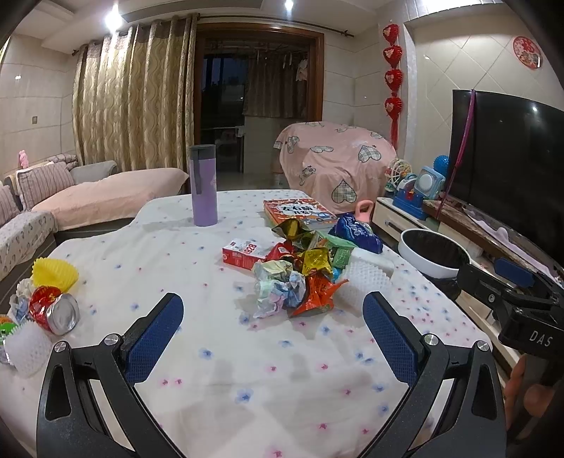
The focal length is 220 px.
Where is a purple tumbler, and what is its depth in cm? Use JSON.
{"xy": [202, 155], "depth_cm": 44.0}
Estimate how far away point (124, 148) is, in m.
1.878
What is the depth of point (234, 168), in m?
3.659
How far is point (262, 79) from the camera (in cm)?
300.7
